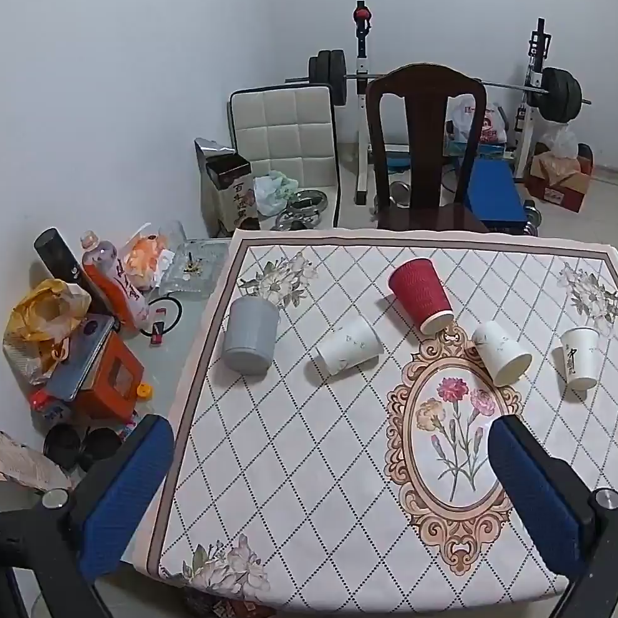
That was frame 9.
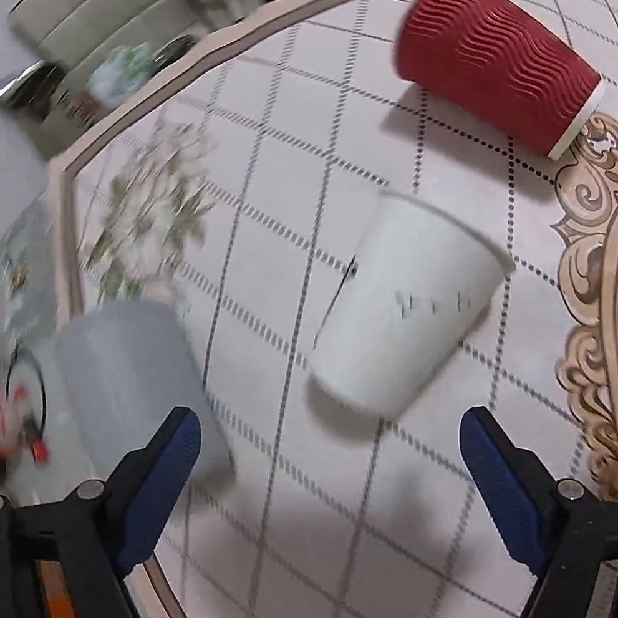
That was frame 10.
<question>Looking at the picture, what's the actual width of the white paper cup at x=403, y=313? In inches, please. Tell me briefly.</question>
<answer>Approximately 2.4in.</answer>
